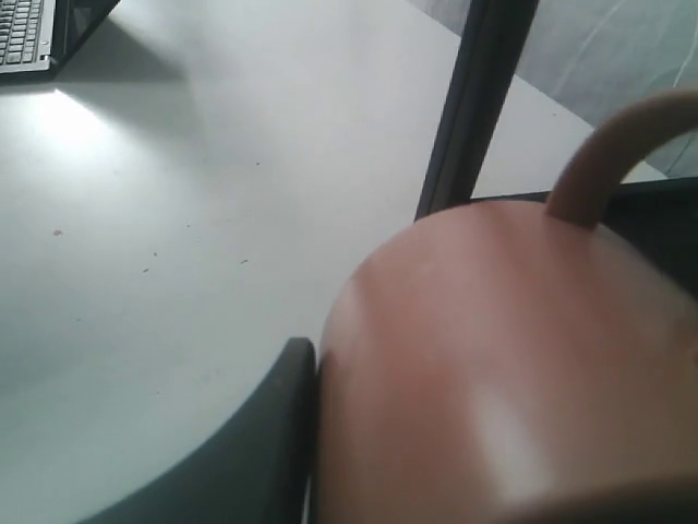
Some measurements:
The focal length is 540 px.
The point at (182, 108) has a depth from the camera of 58.0 cm.
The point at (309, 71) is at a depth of 66.1 cm.
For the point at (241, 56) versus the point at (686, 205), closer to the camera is the point at (686, 205).
